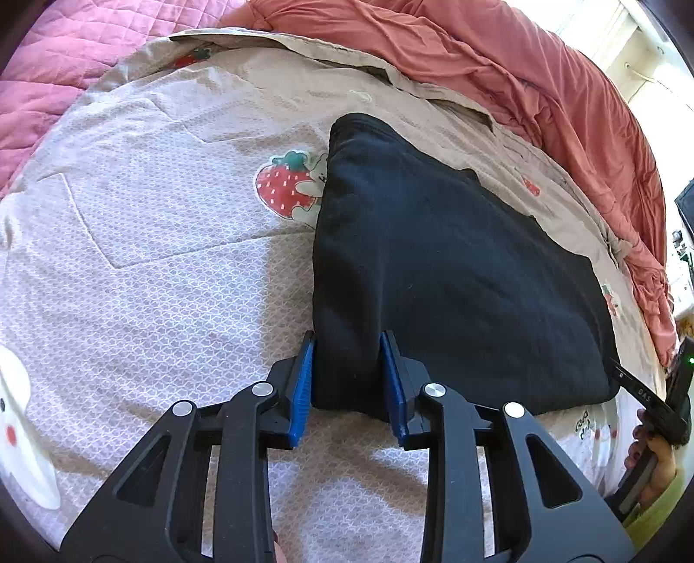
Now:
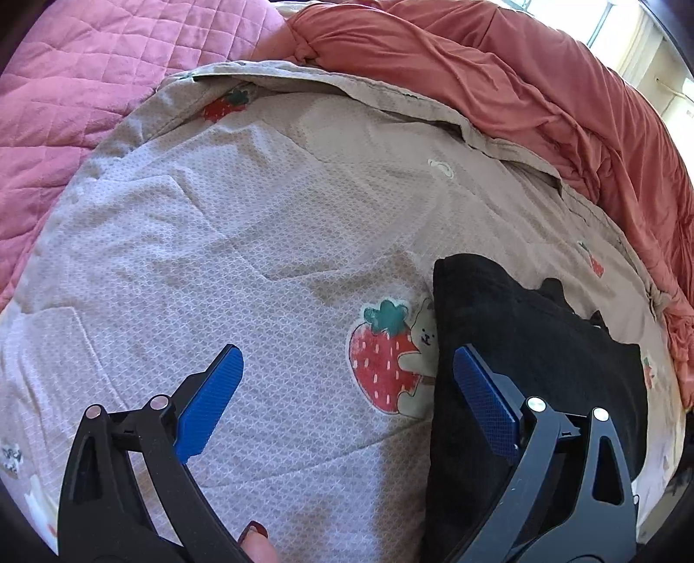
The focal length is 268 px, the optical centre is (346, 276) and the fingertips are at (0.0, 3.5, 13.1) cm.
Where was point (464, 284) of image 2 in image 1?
[347, 129]
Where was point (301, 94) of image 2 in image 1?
[249, 48]
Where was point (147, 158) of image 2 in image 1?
[130, 90]
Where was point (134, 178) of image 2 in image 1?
[119, 101]
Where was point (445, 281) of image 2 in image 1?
[334, 132]
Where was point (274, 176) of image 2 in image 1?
[220, 94]
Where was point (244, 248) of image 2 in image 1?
[192, 128]
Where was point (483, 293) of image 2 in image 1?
[365, 132]
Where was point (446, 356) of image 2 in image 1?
[329, 171]
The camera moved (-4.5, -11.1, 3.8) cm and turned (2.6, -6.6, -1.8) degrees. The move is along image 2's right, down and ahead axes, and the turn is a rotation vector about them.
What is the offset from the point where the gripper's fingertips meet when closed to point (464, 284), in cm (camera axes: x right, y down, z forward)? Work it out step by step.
Match in image 1: (347, 129)
Lens distortion: too large to triangulate
Estimated depth: about 15.5 cm
Right of the camera: about 7.3 cm
Down from the camera: about 0.5 cm
From the fingertips = (right, down, depth) - fingertips = (7.3, 0.5, 15.5) - (0.0, 3.5, 13.1) = (7.3, -3.0, 2.4) cm
Is that point where the fingertips would close? no
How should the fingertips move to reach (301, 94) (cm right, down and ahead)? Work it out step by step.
Match in image 1: (249, 48)
Lens distortion: too large to triangulate
Estimated depth: about 24.5 cm
Right of the camera: about -5.0 cm
Down from the camera: about -20.3 cm
From the fingertips = (right, down, depth) - fingertips = (-5.0, -20.3, 24.5) - (0.0, 3.5, 13.1) = (-5.0, -23.8, 11.4) cm
Is that point where the fingertips would close? no
